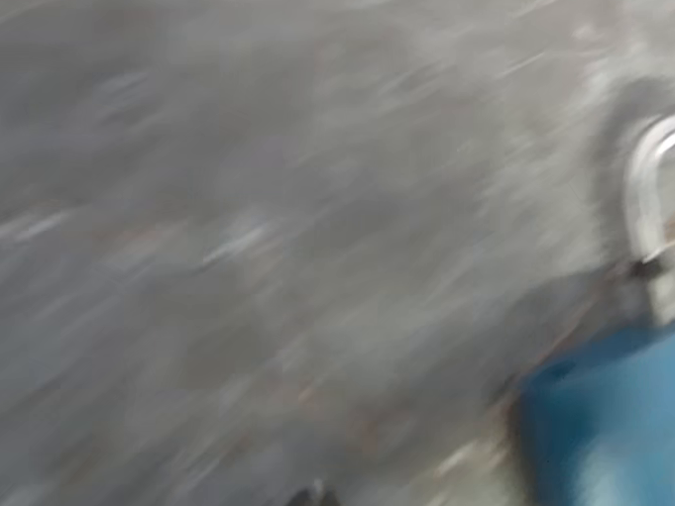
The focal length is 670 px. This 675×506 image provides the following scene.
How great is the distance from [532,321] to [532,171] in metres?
0.03

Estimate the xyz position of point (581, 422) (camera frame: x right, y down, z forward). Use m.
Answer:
(0.039, 0.025, 0.104)

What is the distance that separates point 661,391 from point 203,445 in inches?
2.83

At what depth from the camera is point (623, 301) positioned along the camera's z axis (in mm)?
123

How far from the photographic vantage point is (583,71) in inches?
4.71

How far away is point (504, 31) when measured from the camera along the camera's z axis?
11.5 centimetres

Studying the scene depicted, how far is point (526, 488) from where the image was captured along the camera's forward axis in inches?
4.62

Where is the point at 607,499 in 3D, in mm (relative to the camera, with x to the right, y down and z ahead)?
(43, 37, 105)

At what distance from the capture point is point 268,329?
0.10 metres

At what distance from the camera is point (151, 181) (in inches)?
3.97

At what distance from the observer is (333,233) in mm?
108

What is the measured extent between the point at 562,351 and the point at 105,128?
81 mm

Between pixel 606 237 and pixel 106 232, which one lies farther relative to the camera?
pixel 606 237

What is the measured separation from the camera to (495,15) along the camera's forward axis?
0.12 meters

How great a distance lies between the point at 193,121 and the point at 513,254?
5.6cm

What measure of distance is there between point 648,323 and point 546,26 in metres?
0.06

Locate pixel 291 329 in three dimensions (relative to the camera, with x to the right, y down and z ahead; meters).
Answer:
(-0.005, 0.010, 0.106)

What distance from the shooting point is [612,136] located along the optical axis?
122 millimetres
